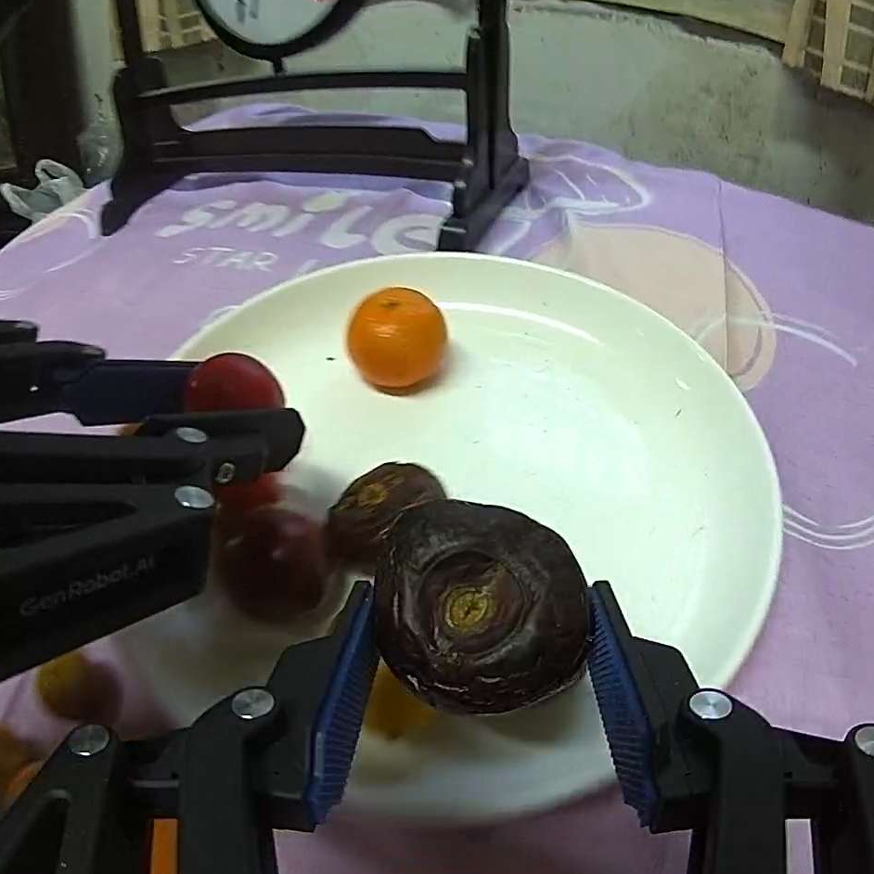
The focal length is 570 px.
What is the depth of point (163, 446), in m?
0.099
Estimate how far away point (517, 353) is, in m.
0.270
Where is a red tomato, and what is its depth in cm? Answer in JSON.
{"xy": [225, 382], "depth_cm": 14.6}
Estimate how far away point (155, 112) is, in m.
0.405
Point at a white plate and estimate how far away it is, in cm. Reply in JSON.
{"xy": [575, 411], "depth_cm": 24.9}
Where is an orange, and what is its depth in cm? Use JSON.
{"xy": [395, 331], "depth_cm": 23.6}
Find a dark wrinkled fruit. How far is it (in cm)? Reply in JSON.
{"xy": [482, 596], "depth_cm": 10.8}
